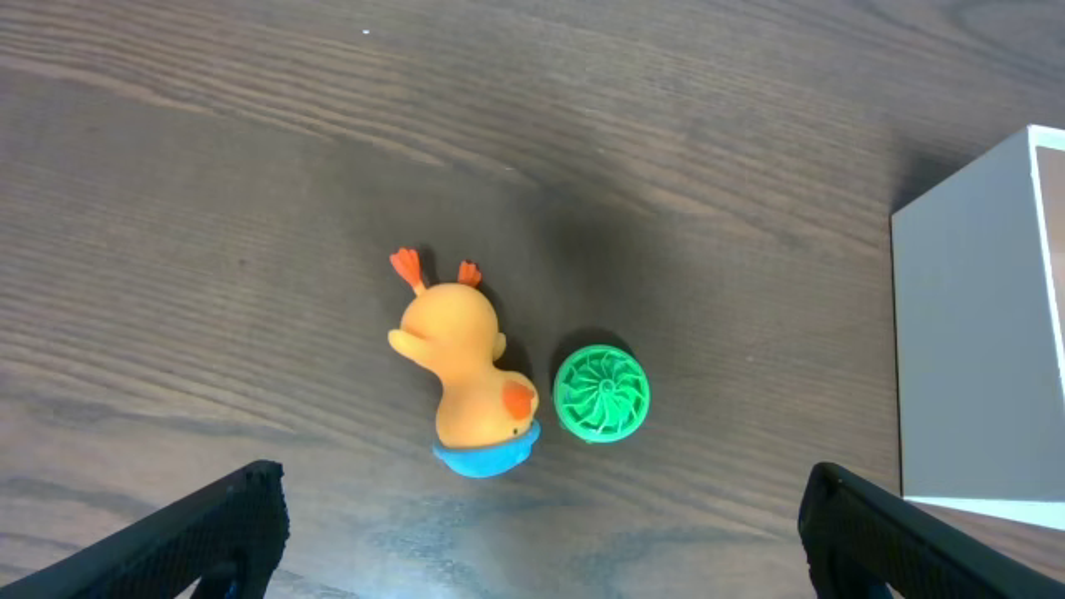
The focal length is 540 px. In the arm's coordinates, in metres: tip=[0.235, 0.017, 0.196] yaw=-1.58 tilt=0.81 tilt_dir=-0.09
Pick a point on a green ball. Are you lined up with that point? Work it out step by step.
Green ball: pixel (601, 380)
Where the gripper would land, going straight down: (497, 494)
Offset right in the image ≈ 0.051 m
Offset up in the image ≈ 0.058 m
Image right, in the arm's axes = (cos(yaw), sin(yaw)) = (cos(-1.58), sin(-1.58)) = (-0.009, -1.000)
Image up, in the arm's axes = (-sin(yaw), cos(yaw)) = (1.000, -0.009)
Move = offset right · image right + offset up · image up = 0.051 · (-0.009, -1.000) + 0.058 · (1.000, -0.009) = (0.058, -0.052) m
Target = tip + move = (0.235, 0.017) + (0.058, -0.052) = (0.293, -0.035) m
Length of the move = √(0.058² + (-0.052)²) = 0.078 m
Lined up (within 0.02 m)? 0.078 ≥ 0.02, so no
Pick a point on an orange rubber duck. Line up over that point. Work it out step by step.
Orange rubber duck: pixel (450, 340)
Where the gripper would land, going straight down: (497, 494)
Offset right in the image ≈ -0.028 m
Offset up in the image ≈ 0.073 m
Image right, in the arm's axes = (cos(yaw), sin(yaw)) = (cos(-1.58), sin(-1.58)) = (-0.009, -1.000)
Image up, in the arm's axes = (-sin(yaw), cos(yaw)) = (1.000, -0.009)
Move = offset right · image right + offset up · image up = -0.028 · (-0.009, -1.000) + 0.073 · (1.000, -0.009) = (0.073, 0.027) m
Target = tip + move = (0.235, 0.017) + (0.073, 0.027) = (0.308, 0.044) m
Length of the move = √(0.073² + 0.027²) = 0.078 m
Lined up before the move (within 0.02 m)? 0.078 ≥ 0.02, so no
